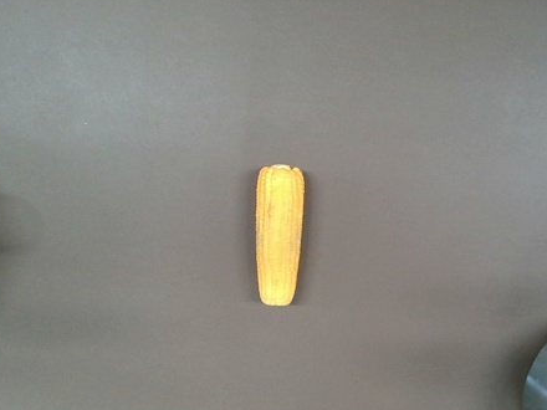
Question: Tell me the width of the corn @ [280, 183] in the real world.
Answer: 4.8 centimetres.

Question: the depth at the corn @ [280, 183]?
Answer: 50.2 centimetres.

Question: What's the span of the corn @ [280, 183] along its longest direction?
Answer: 15.4 centimetres.

